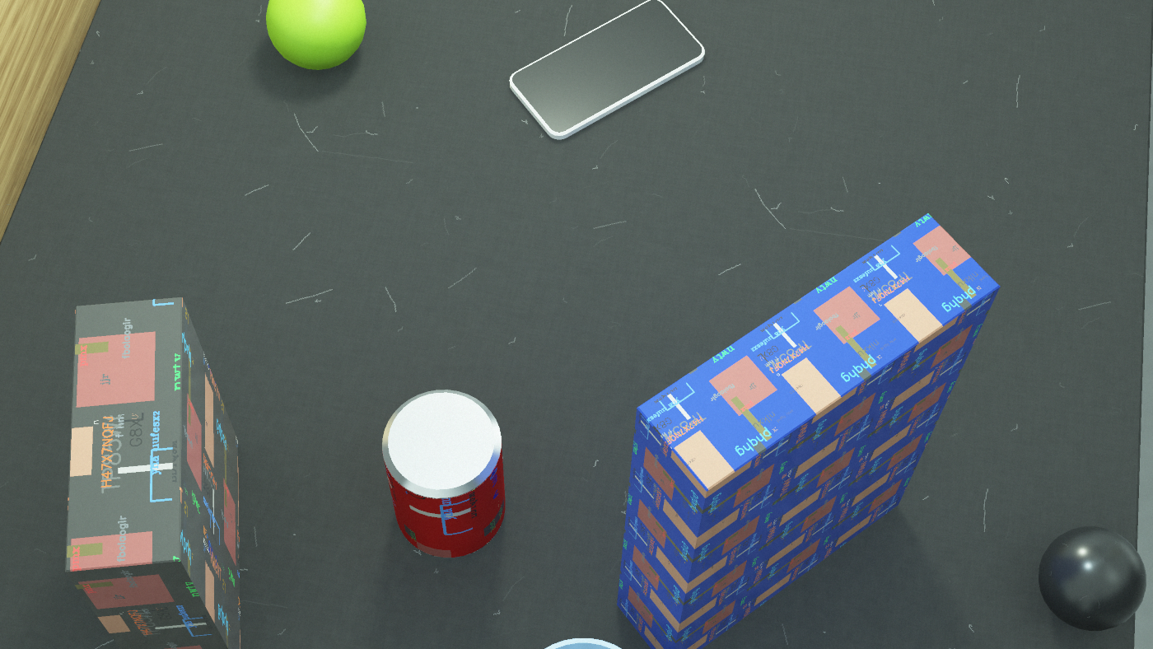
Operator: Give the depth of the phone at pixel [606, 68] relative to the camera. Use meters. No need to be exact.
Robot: 1.31 m
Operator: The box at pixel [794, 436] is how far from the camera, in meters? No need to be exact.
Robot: 0.85 m
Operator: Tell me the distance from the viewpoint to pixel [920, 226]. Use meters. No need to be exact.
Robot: 0.90 m
